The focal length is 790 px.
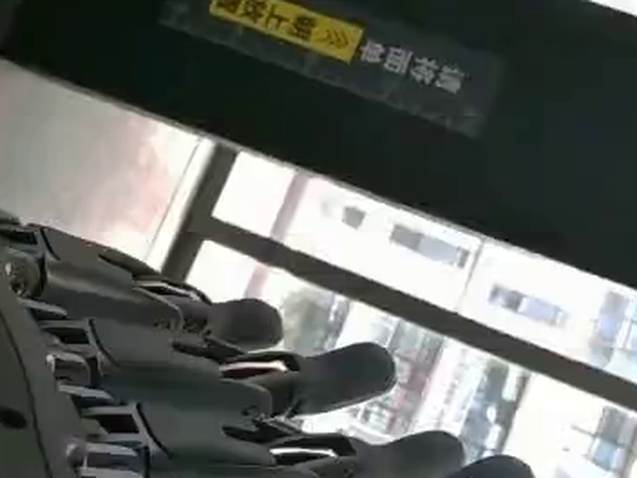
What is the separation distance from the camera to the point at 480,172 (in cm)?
43.3

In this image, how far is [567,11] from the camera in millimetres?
432

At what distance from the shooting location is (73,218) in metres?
0.75

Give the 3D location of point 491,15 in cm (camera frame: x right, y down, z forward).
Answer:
(10.0, -12.9, 44.0)

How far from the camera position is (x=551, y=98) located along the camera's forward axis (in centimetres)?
42.8

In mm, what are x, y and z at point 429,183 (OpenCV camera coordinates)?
(63, -32, 439)

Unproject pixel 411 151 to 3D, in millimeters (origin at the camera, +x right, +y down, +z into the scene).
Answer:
(53, -50, 442)

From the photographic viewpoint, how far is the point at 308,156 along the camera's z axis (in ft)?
1.49

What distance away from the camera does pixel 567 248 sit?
0.42 metres

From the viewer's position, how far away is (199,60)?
47.2 cm

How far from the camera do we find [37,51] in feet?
1.62

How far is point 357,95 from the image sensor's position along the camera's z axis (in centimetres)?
45.1
